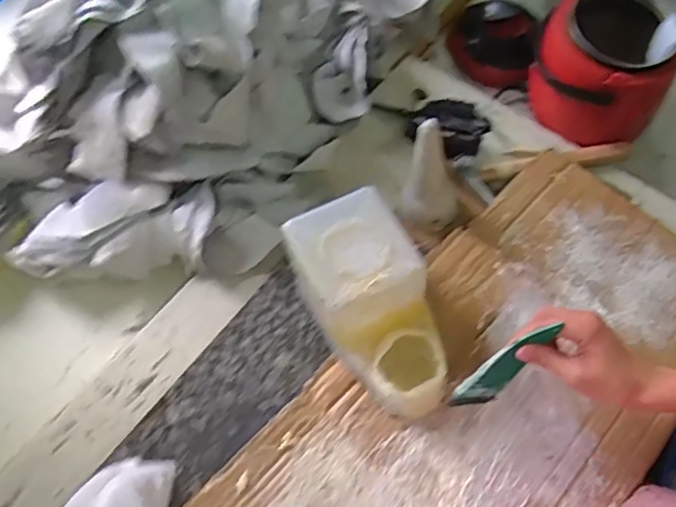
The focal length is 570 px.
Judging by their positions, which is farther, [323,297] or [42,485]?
[42,485]

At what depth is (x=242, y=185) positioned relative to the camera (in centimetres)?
71.2

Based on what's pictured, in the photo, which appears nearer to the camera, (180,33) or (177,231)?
(180,33)

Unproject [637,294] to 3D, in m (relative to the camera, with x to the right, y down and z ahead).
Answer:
(0.349, 0.047, 0.608)

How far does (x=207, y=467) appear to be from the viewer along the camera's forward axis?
0.593 meters

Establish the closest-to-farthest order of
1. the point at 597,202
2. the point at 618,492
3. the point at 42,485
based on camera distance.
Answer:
1. the point at 618,492
2. the point at 42,485
3. the point at 597,202

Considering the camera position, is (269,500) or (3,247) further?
(3,247)

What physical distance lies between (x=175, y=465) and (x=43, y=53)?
0.453 metres

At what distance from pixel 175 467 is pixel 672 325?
0.559 meters

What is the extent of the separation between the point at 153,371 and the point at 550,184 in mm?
513

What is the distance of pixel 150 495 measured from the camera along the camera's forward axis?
21.68 inches

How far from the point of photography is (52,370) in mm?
710

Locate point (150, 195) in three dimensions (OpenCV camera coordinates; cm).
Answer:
(-20.0, -6.3, 69.8)

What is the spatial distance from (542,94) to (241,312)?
0.499 m

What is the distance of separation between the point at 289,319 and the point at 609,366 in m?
0.349

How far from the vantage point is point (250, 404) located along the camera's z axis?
620 millimetres

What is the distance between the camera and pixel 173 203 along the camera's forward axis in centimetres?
70.7

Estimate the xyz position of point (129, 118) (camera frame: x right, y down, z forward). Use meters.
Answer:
(-0.211, -0.140, 0.669)

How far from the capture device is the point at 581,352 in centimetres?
46.6

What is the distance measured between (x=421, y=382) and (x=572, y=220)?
294 millimetres

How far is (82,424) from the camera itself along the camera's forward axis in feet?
2.093

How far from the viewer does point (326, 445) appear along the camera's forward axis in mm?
581

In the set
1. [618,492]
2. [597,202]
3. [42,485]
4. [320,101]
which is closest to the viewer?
[618,492]
